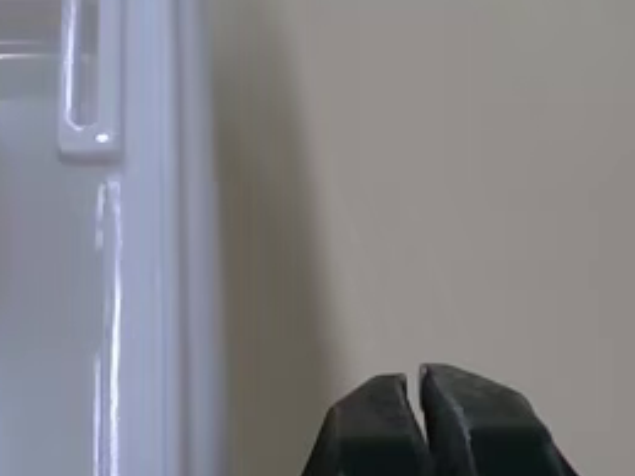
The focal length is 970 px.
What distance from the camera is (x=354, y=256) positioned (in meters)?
0.224

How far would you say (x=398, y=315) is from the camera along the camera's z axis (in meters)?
0.218

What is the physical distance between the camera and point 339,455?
0.246ft

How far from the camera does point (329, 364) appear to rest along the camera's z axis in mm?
209

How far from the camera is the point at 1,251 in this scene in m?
0.210

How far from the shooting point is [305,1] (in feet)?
0.863

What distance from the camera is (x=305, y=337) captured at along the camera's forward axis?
0.695 feet
